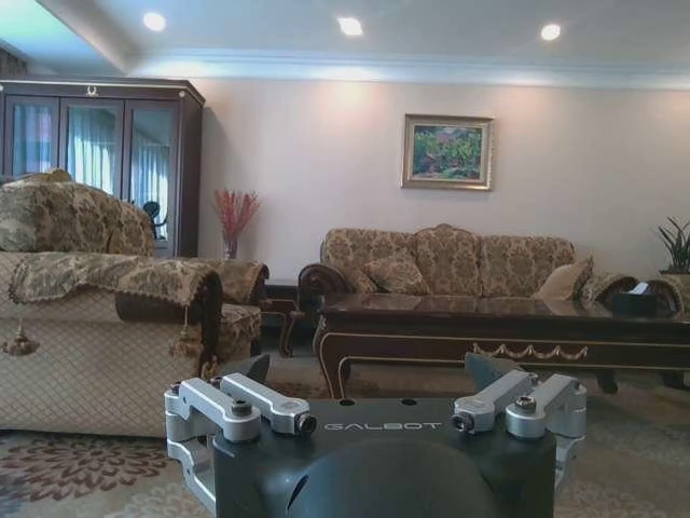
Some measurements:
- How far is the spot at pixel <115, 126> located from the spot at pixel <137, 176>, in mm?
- about 420 millimetres
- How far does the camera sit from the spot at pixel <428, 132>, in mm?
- about 3773 millimetres
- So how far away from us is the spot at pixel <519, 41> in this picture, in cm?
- about 345.4 centimetres
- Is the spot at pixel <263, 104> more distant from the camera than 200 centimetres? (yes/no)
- yes
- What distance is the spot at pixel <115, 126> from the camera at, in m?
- about 3.389 metres
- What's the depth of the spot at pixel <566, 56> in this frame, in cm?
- about 365.8 centimetres
